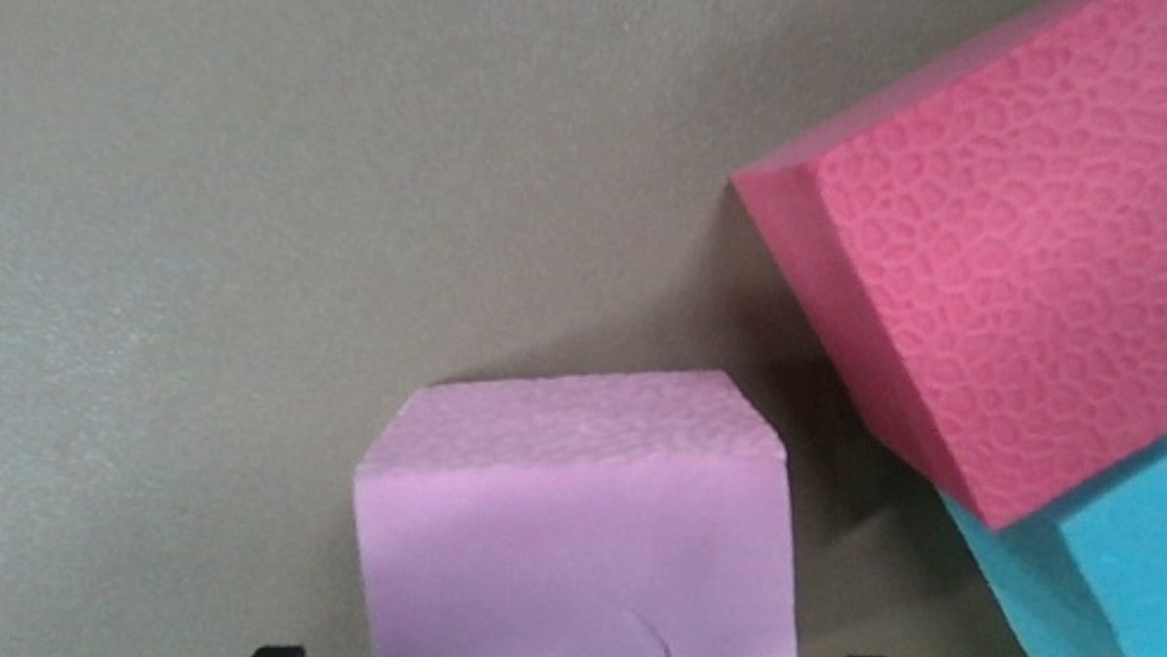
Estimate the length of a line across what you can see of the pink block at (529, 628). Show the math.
Actual size: about 5.9 cm
Edge pixels: (373, 640), (794, 610)
Apparent size = sqrt((794 - 373)^2 + (640 - 610)^2) = 422 px
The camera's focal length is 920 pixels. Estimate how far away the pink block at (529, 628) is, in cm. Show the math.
Depth = focal length * actual size / apparent size = 920 * 5.9 / 422 = 12.9 cm
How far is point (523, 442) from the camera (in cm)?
13.6
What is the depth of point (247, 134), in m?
0.173
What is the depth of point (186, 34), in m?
0.169
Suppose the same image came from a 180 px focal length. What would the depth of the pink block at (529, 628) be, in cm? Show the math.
Depth = focal length * actual size / apparent size = 180 * 5.9 / 422 = 2.5 cm
